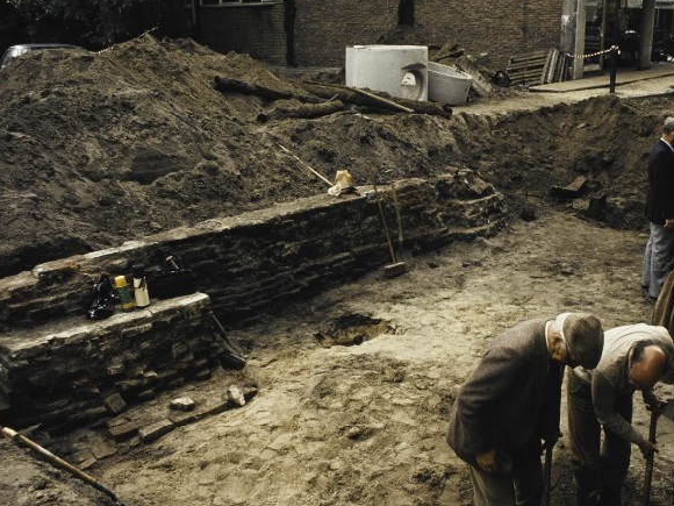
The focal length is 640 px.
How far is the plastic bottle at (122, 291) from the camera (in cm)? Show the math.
Endpoints: (118, 275), (129, 310)
True size: about 32.1 cm
Size in the image = sqrt((129 - 118)^2 + (310 - 275)^2) = 37 px
Distance = focal length * true size / size in the image = 640 * 32.1 / 37 = 555.2 cm
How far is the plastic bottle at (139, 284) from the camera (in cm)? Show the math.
Endpoints: (136, 264), (143, 308)
True size: about 39.0 cm
Size in the image = sqrt((143 - 136)^2 + (308 - 264)^2) = 45 px
Distance = focal length * true size / size in the image = 640 * 39.0 / 45 = 554.7 cm
